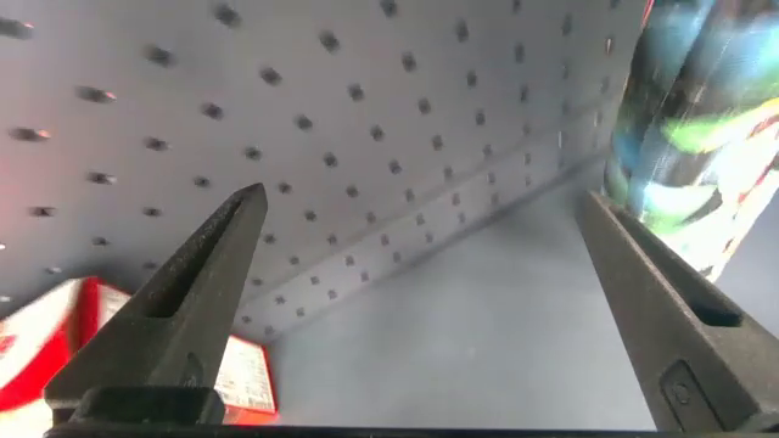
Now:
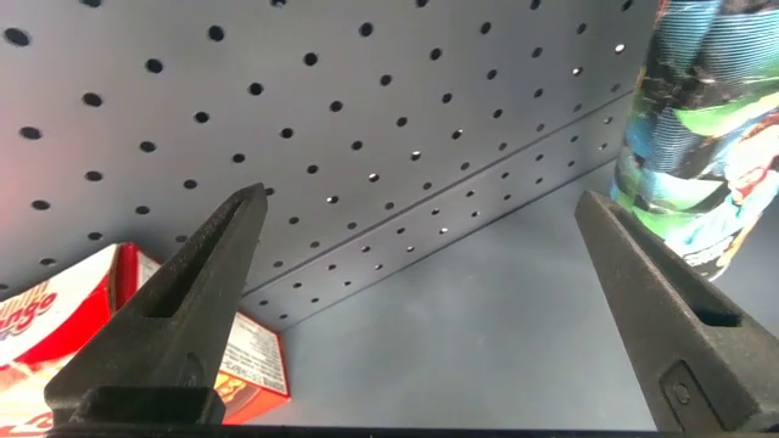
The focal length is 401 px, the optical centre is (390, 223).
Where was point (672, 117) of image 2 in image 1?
[661, 131]
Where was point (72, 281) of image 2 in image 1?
[31, 321]
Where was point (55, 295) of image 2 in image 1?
[13, 337]
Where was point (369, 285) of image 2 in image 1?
[355, 295]
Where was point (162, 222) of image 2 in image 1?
[129, 249]
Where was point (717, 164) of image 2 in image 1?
[708, 175]
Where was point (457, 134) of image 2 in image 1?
[437, 142]
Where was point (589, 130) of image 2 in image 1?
[579, 131]
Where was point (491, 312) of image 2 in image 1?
[480, 321]
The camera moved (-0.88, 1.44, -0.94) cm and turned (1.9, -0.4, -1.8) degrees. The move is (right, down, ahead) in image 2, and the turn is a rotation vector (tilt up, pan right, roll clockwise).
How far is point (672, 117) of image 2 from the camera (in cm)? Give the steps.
Match in image 1: (661, 131)
Lens distortion: small
Without the rotation = (661, 131) rotated by (-1.9, 0.4, 1.8) degrees = (666, 153)
Shift in y = 153 - 117 = 36 px
Pixels from centre = 153 - 223 = -70 px
Depth = (focal length * move down - pixels from centre * move ahead) / shift = (401 * 1.44 - (-70) * (-0.94)) / 36 = (577.44 - 65.8) / 36 = 511.64 / 36 = 14.2 cm
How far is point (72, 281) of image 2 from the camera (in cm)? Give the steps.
Match in image 1: (31, 321)
Lens distortion: small
Without the rotation = (31, 321) rotated by (-1.9, 0.4, 1.8) degrees = (30, 323)
Shift in x = 30 - 72 = -42 px
Pixels from centre = 30 - 390 = -360 px
Depth = (focal length * move right - pixels from centre * move ahead) / shift = (401 * (-0.88) - (-360) * (-0.94)) / (-42) = (-352.88 - 338.4) / (-42) = -691.28 / (-42) = 16.5 cm
